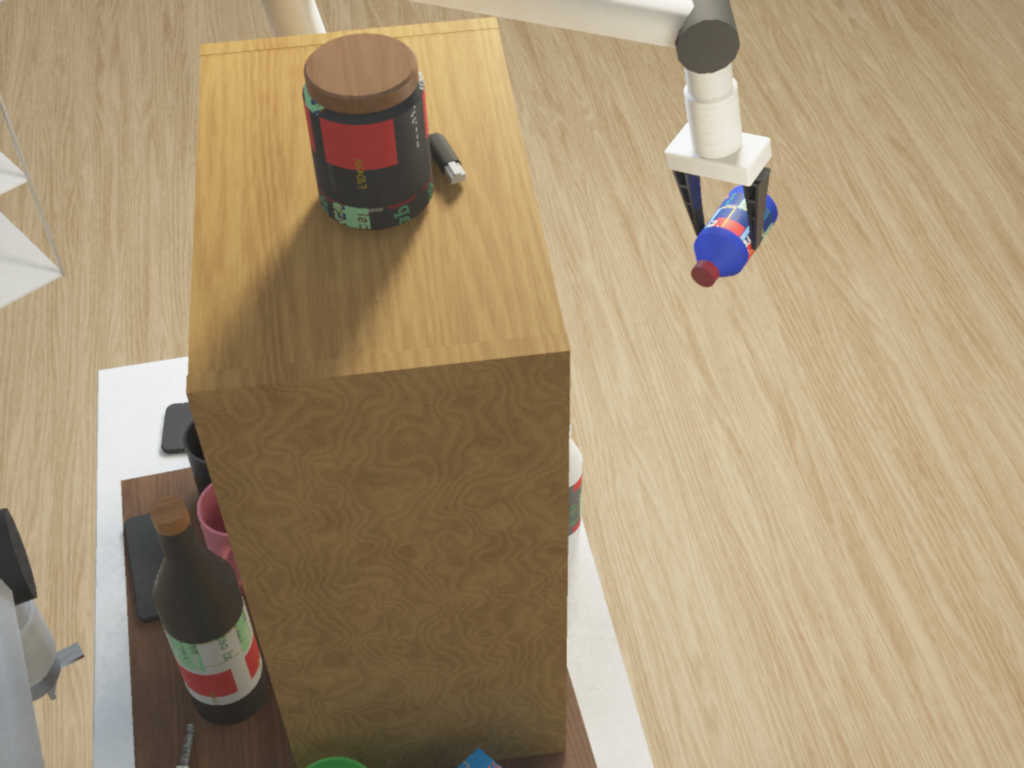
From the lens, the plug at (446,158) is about 1.03m away.
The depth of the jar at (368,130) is 0.92m.
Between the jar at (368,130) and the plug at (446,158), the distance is 0.12m.
